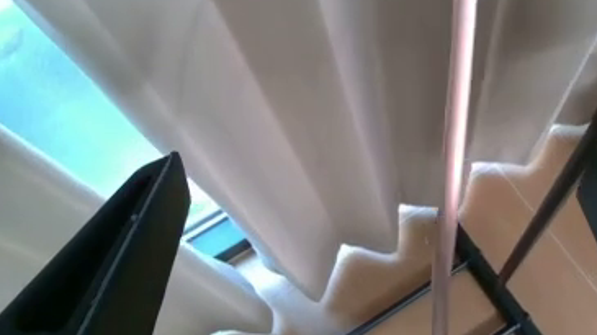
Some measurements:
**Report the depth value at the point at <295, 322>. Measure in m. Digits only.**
1.158

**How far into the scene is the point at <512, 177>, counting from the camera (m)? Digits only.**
1.197

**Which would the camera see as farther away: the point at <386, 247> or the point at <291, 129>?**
point at <386, 247>

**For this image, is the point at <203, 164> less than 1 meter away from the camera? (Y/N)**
Y

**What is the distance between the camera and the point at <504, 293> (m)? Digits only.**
1.063

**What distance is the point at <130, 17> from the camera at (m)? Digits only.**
0.383

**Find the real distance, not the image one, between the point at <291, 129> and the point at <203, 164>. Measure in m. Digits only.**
0.171

